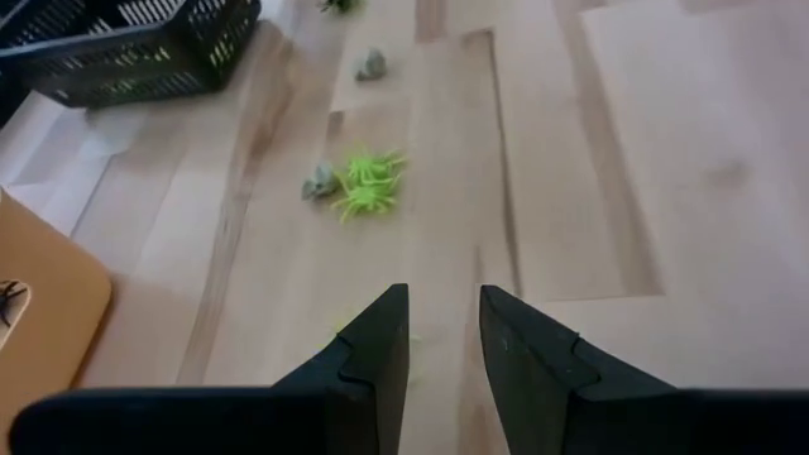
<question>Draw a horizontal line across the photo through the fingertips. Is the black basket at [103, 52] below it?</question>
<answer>No.</answer>
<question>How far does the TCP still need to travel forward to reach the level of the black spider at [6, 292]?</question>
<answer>Roughly 2.7 cm.</answer>
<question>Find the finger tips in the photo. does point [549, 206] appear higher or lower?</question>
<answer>Higher.</answer>
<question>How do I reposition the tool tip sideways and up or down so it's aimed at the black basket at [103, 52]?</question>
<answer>17.9 cm left / 7.2 cm up.</answer>
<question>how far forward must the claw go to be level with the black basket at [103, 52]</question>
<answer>Roughly 14.7 cm.</answer>
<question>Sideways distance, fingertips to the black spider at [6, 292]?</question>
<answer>14.8 cm left.</answer>
